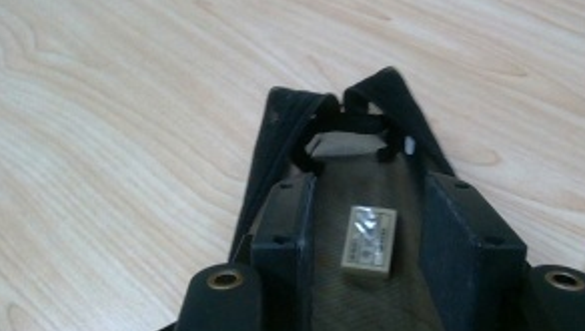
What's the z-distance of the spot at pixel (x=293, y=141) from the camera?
approximately 17.3 centimeters
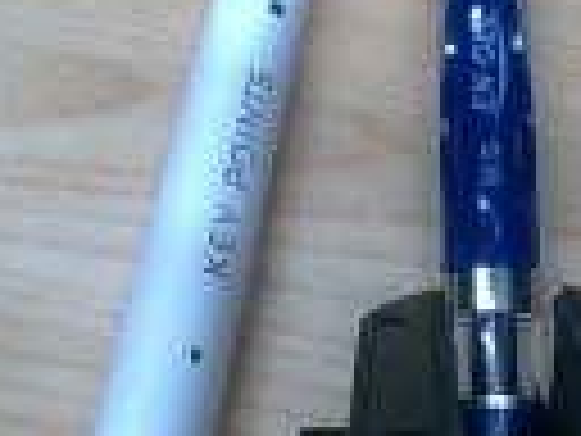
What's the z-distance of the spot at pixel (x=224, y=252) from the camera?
approximately 11.4 centimeters
